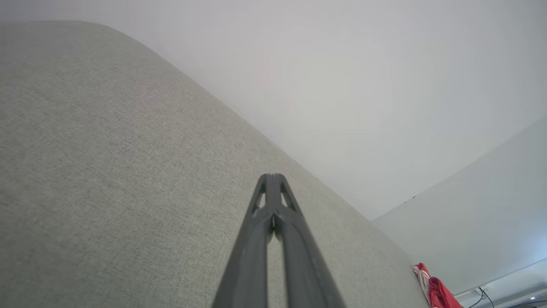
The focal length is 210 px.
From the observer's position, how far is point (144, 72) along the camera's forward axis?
1.026 ft

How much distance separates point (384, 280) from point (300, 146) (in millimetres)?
386

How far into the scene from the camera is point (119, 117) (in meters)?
0.23

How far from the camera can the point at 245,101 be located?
0.56 meters

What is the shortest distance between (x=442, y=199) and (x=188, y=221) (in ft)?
2.93

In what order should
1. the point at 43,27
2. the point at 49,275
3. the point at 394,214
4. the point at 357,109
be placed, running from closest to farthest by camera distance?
1. the point at 49,275
2. the point at 43,27
3. the point at 357,109
4. the point at 394,214

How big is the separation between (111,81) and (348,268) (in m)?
0.41

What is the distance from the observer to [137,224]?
0.561 feet

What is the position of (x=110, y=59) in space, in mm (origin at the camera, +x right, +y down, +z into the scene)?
(-222, -122, 285)

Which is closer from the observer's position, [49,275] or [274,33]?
[49,275]

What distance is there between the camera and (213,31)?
480 mm

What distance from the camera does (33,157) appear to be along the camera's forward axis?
0.505 feet

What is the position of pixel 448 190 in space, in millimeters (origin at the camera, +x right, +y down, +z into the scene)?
(634, 156, 711)

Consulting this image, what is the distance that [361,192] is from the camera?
0.73 m

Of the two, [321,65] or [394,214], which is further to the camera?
[394,214]

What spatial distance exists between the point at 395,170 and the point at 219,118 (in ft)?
1.96

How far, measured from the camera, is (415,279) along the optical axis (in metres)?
0.45

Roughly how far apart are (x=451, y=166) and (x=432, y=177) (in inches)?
2.53

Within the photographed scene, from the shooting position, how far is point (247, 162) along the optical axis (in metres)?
0.32

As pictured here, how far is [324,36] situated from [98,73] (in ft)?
1.41

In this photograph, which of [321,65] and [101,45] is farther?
[321,65]

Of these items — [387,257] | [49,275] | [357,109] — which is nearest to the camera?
[49,275]

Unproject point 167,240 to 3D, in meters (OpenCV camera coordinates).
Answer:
(-0.087, 0.081, 0.178)
